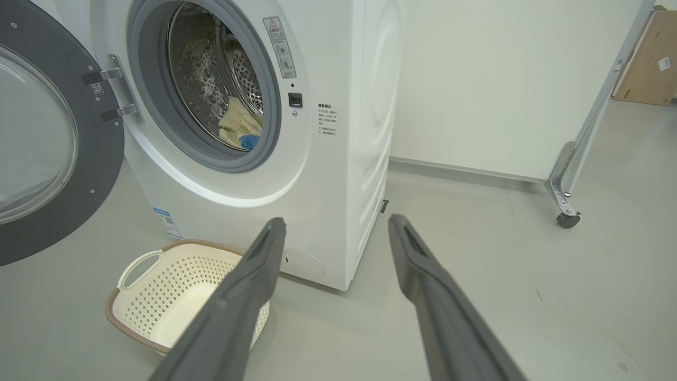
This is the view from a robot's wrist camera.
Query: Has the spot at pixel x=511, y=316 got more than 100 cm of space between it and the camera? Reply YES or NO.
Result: NO
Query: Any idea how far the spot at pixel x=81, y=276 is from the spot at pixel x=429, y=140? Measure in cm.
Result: 122.3 cm
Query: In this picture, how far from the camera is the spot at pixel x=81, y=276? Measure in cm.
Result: 72.3 cm
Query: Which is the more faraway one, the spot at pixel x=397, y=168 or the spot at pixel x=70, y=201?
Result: The spot at pixel x=397, y=168
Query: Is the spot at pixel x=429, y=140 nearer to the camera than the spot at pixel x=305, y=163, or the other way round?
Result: The spot at pixel x=305, y=163
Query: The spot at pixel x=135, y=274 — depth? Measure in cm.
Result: 56.2 cm
